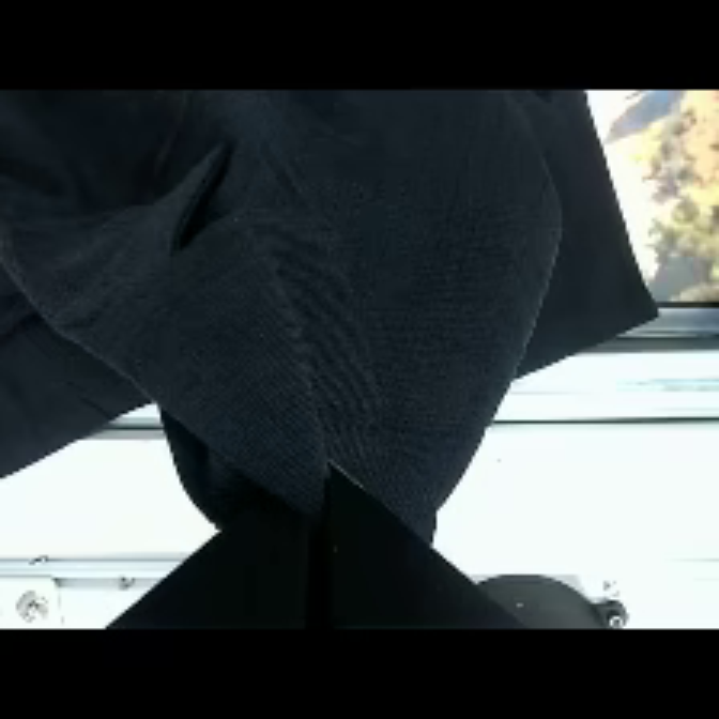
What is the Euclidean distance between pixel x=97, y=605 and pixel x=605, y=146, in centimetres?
Roughly 40.1 centimetres

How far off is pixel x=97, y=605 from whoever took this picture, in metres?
Roughly 0.474 metres

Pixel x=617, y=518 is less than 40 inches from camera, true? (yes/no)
Yes

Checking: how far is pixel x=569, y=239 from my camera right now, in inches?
Roughly 15.2 inches

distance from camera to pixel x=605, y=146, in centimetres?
Roughly 37.7 centimetres

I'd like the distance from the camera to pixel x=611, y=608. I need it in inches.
Roughly 17.3 inches

